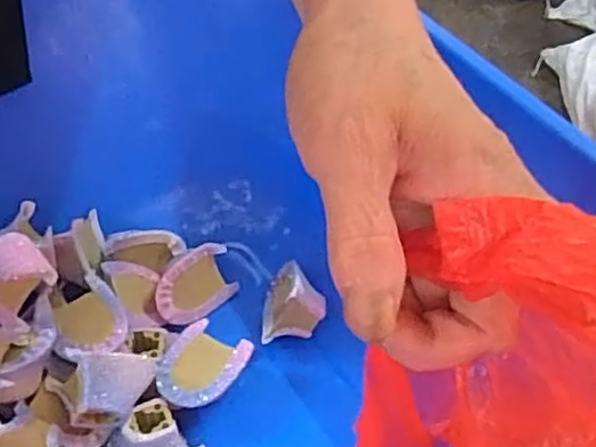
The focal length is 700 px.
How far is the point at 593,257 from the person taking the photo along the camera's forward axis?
0.522 feet

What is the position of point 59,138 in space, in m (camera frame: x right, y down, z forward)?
(-0.152, -0.054, 0.454)

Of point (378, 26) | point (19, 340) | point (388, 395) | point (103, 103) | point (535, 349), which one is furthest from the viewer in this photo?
point (103, 103)

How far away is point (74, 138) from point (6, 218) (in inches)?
2.59

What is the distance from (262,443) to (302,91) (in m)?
0.273

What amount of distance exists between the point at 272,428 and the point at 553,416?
0.192 metres

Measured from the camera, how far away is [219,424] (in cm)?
41.7

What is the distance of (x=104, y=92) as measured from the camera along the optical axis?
18.13 inches

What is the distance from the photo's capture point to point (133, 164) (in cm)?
48.5

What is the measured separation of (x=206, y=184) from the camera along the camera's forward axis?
50.7cm

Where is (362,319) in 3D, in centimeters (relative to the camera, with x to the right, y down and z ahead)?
(1.7, 2.5, 18.1)

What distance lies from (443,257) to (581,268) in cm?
3.9

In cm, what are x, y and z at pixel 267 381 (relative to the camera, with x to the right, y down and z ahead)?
(-1.9, 9.7, 43.3)

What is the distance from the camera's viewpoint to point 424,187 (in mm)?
186

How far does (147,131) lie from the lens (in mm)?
483

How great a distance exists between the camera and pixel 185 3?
0.450 meters

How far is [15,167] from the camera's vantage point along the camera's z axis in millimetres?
441

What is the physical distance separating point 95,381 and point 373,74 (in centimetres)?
25.1

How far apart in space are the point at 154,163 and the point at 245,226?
77 millimetres

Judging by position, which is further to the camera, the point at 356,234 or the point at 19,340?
the point at 19,340

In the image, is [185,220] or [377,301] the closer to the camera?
[377,301]

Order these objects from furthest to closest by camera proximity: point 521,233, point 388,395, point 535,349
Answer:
point 388,395
point 535,349
point 521,233

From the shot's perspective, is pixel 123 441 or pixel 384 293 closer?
pixel 384 293
